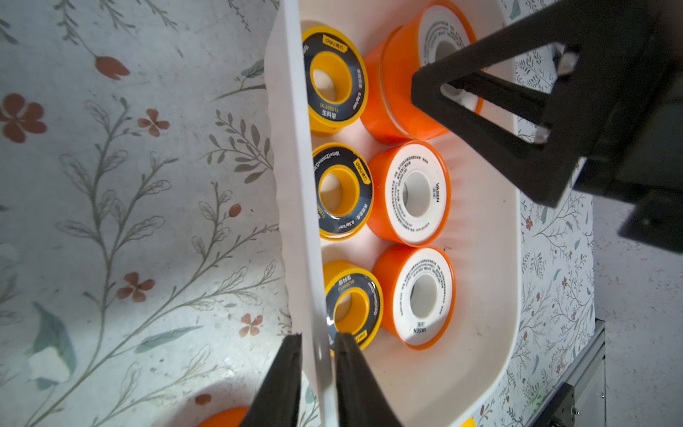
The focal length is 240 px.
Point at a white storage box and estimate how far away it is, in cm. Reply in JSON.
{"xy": [435, 383], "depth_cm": 15.2}
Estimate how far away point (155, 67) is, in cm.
11.3
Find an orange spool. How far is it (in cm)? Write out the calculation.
Position in the image: (413, 273)
Endpoints: (409, 246), (426, 348)
Apparent span = √((426 − 409)² + (348 − 246)²) = 103 px
Real span ≈ 7.0 cm
Depth = focal length × real span / apparent span = 240 × 7.0 / 103 = 16.3 cm
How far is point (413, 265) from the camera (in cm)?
16.0
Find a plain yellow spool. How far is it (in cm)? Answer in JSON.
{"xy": [331, 52], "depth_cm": 13.2}
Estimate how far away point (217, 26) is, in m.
0.125
